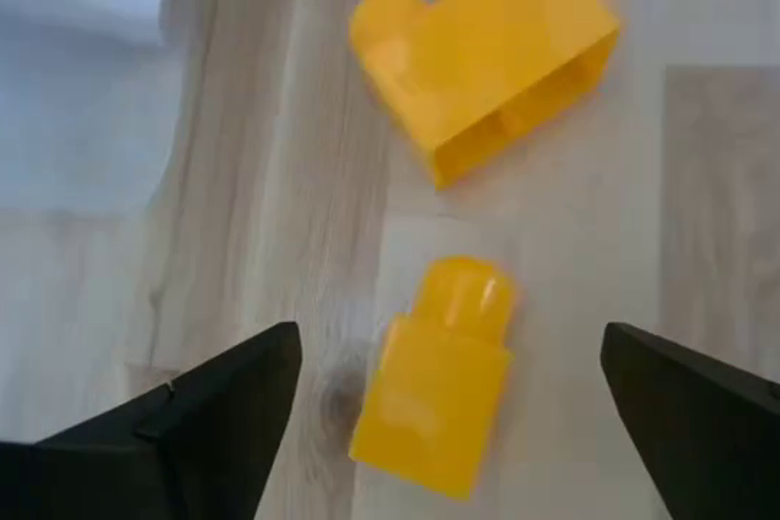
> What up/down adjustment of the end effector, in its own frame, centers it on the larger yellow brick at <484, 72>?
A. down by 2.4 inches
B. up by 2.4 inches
B
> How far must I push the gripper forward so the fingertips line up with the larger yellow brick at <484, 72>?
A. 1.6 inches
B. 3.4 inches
A
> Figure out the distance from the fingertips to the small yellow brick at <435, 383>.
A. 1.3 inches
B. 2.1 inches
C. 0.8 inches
C
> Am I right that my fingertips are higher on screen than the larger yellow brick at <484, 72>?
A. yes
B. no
B
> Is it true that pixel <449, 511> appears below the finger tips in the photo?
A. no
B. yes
B
